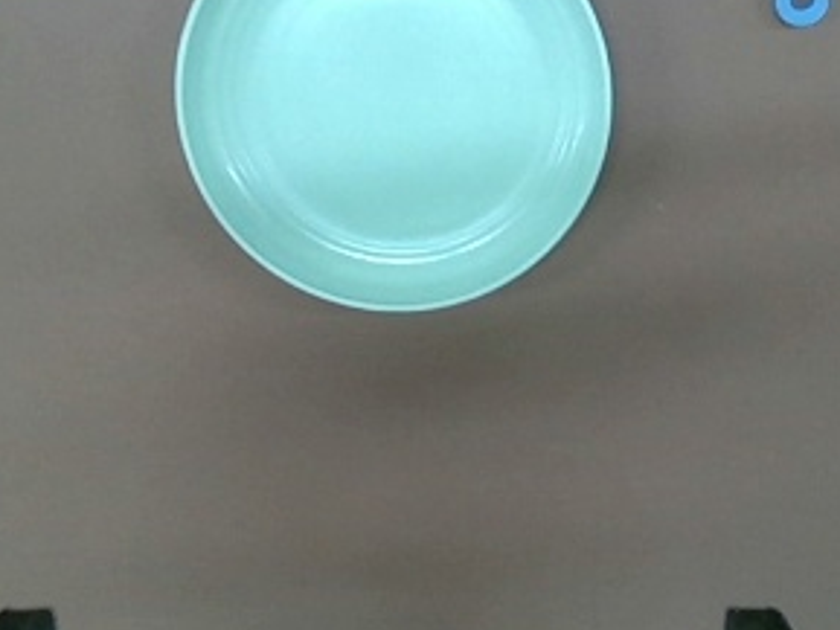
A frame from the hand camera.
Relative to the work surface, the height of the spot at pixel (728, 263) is 0 cm.
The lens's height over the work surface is 53 cm.
